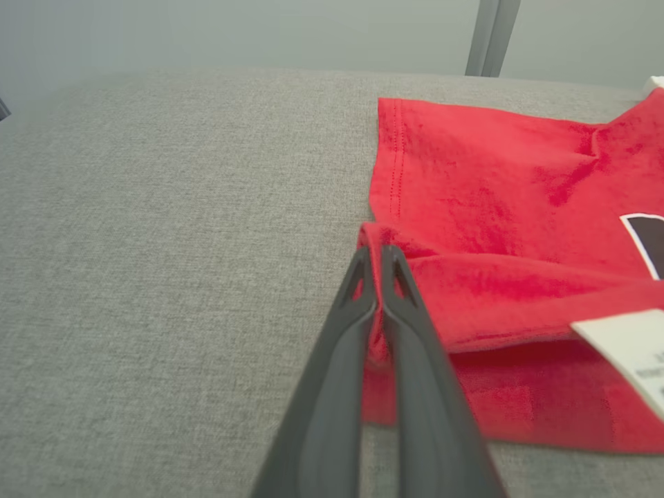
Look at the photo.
Question: I want the one farther from the camera, pixel (x=192, y=146) or pixel (x=24, y=468).
Answer: Pixel (x=192, y=146).

Question: I want the one farther from the camera, pixel (x=612, y=261) or pixel (x=73, y=263).
Answer: Pixel (x=73, y=263).

Question: I want the one farther from the camera, pixel (x=452, y=236) or pixel (x=83, y=193).
Answer: Pixel (x=83, y=193).

Question: What is the Euclidean distance between pixel (x=24, y=468) and pixel (x=612, y=261)?
Answer: 0.251 m.

Question: Estimate the true distance between pixel (x=302, y=235) and pixel (x=192, y=146).
Answer: 0.117 m.

Question: Camera distance of pixel (x=302, y=235)?
Answer: 0.173 m.

